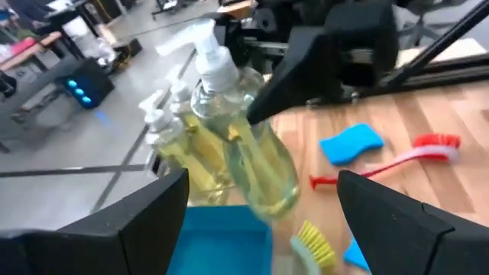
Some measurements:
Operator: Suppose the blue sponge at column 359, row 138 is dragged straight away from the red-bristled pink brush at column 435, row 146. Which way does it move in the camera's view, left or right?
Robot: left
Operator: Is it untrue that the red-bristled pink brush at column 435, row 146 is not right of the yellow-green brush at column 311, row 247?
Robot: yes
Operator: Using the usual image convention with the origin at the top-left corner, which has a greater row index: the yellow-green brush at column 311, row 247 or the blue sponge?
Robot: the yellow-green brush
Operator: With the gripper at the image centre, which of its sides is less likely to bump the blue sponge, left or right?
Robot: left
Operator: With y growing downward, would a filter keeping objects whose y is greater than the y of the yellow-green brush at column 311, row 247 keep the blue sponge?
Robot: no
